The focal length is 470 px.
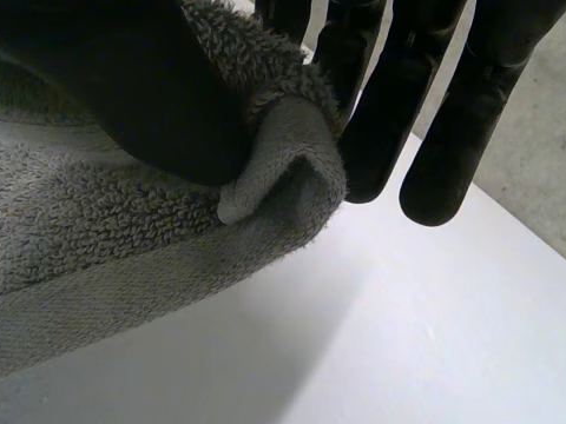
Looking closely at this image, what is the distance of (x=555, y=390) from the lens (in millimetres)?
322

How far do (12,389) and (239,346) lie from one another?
90 millimetres

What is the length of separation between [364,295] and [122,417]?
16.5 centimetres

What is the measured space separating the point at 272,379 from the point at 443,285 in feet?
0.621

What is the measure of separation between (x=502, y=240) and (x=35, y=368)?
46.5 cm

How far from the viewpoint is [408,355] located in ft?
0.865

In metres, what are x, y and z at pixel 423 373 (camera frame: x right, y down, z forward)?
(0.079, 0.091, 0.259)

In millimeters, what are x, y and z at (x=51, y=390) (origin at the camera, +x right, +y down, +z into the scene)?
(-77, 59, 154)

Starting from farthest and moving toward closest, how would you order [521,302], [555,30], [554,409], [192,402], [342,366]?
[555,30] → [521,302] → [554,409] → [342,366] → [192,402]

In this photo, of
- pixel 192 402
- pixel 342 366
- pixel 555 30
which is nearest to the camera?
pixel 192 402

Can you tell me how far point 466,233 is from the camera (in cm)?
44.8

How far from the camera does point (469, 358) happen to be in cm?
29.3

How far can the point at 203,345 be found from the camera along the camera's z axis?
0.648 feet

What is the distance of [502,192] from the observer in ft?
1.944

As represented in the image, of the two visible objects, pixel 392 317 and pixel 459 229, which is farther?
pixel 459 229

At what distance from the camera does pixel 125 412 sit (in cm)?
16.1

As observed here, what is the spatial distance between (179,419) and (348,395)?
86 mm

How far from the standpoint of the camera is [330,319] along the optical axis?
251mm

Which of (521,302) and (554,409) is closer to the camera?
(554,409)

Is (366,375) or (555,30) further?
(555,30)

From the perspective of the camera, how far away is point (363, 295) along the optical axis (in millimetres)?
283

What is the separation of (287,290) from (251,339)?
1.74 inches

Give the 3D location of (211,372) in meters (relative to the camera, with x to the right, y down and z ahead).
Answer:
(-0.029, 0.066, 0.190)
